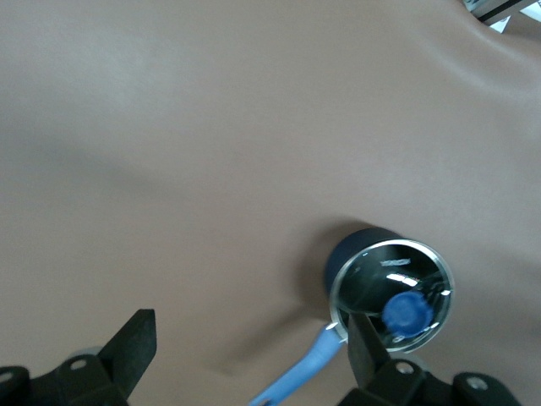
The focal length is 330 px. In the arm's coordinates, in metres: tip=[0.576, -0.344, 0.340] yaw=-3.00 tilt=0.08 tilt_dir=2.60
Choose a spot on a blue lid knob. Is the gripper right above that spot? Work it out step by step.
Blue lid knob: pixel (408, 313)
Spot straight below the gripper: (252, 216)
Gap right in the image ~ 0.192 m
Gap up in the image ~ -0.107 m
Image right, in the arm's axes = (cos(yaw), sin(yaw)) = (cos(-3.00), sin(-3.00)) = (-0.990, -0.141)
Image up, in the arm's axes = (-sin(yaw), cos(yaw)) = (0.141, -0.990)
Move = gap right * image right + gap up * image up = 0.192 * (-0.990, -0.141) + (-0.107) * (0.141, -0.990) = (-0.205, 0.079) m
Target = tip + move = (0.576, -0.344) + (-0.205, 0.079) = (0.371, -0.265) m
Distance to move = sqrt((-0.205)**2 + 0.079**2) = 0.220 m
Lined up (within 0.02 m)? 0.220 >= 0.02, so no
